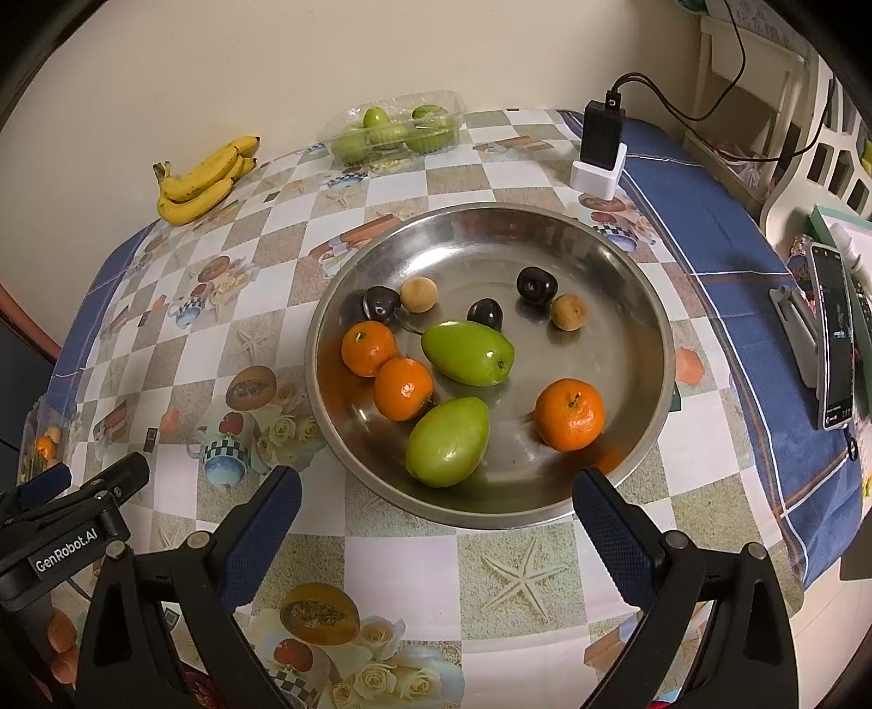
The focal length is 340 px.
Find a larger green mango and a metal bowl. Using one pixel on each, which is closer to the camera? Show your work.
Larger green mango: pixel (470, 353), depth ≈ 18.6 cm
Metal bowl: pixel (473, 250), depth ≈ 25.8 cm
Depths: 18.6 < 25.8
Closer to the camera: larger green mango
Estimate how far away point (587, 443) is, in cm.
16.3
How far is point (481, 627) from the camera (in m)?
0.139
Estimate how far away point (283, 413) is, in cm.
22.4
